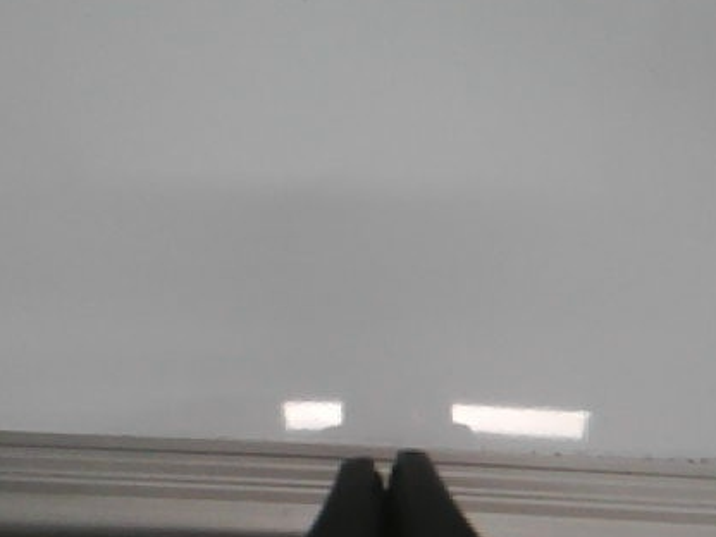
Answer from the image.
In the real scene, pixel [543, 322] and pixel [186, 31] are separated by 9.9 centimeters, point to point.
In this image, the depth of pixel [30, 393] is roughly 17.8 centimeters.
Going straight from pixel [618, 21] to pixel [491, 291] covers 6.5 centimeters.
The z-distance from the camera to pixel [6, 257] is 18.5 centimeters.
